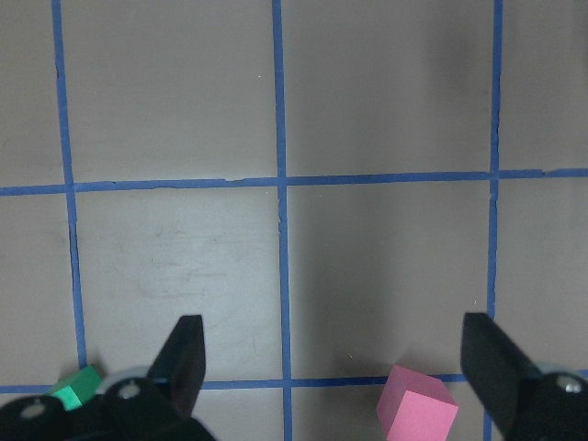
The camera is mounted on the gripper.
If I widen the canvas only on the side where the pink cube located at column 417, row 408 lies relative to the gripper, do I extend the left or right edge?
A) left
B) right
B) right
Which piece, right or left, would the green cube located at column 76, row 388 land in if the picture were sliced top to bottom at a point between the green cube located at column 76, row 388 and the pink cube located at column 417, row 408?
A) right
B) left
B) left
